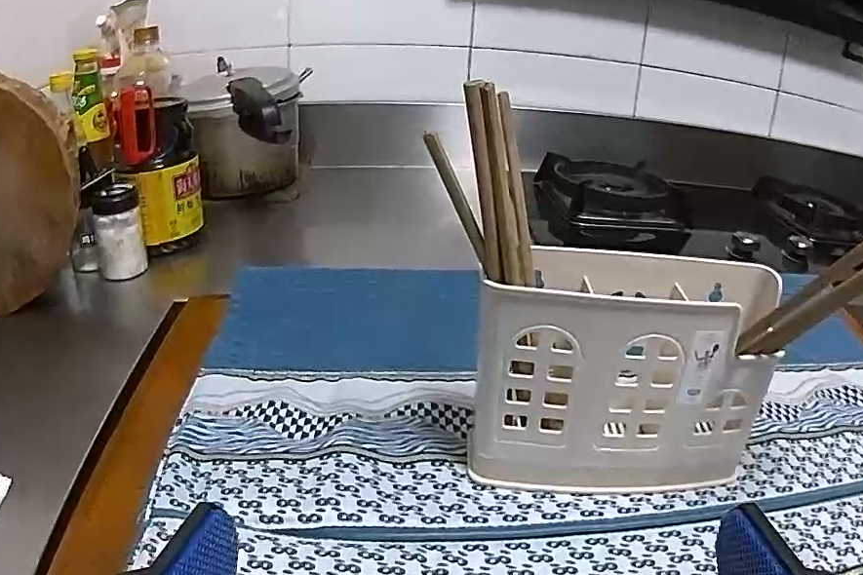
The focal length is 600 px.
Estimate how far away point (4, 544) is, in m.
0.30
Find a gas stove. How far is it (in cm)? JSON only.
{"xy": [646, 217], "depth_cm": 87.0}
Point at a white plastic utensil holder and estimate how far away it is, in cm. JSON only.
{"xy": [613, 380], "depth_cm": 34.0}
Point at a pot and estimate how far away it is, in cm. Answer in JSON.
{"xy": [239, 112], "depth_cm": 75.9}
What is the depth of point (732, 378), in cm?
34.6
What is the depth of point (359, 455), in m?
0.39
